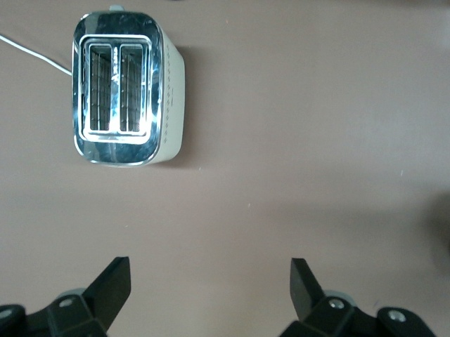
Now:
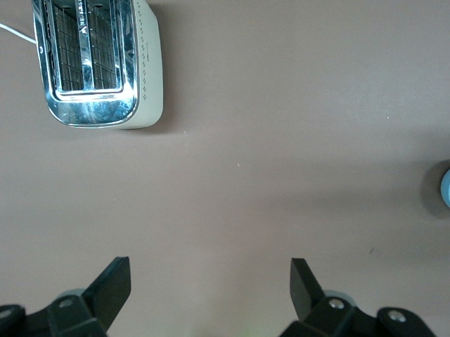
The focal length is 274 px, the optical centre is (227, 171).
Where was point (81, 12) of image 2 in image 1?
[116, 61]
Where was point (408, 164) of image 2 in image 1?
[419, 220]
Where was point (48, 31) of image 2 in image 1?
[84, 75]
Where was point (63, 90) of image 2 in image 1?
[91, 129]
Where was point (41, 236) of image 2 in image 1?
[53, 253]
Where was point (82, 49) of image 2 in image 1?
[112, 93]
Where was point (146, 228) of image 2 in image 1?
[154, 257]
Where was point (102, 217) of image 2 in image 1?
[112, 242]
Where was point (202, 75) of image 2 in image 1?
[222, 116]
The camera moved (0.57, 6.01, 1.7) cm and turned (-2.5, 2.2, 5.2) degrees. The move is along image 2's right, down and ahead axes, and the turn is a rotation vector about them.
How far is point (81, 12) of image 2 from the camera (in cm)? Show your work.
Same point in image 1: (116, 61)
Lens distortion: small
Corrected for the turn = (116, 61) rotated by (2.5, -2.2, -5.2) degrees = (91, 56)
Parallax in y = 56 - 12 = 44 px
Pixels from centre = 56 - 171 = -115 px
Depth = (focal length × move down - pixels from centre × move ahead) / parallax = (274 × 6.01 - (-115) × 1.7) / 44 = (1646.74 - (-195.5)) / 44 = 1842.24 / 44 = 41.9 cm
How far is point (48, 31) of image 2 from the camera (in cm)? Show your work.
Same point in image 1: (84, 75)
Lens distortion: small
Corrected for the turn = (84, 75) rotated by (2.5, -2.2, -5.2) degrees = (59, 74)
Parallax in y = 74 - 31 = 43 px
Pixels from centre = 74 - 171 = -97 px
Depth = (focal length × move down - pixels from centre × move ahead) / parallax = (274 × 6.01 - (-97) × 1.7) / 43 = (1646.74 - (-164.9)) / 43 = 1811.64 / 43 = 42.1 cm
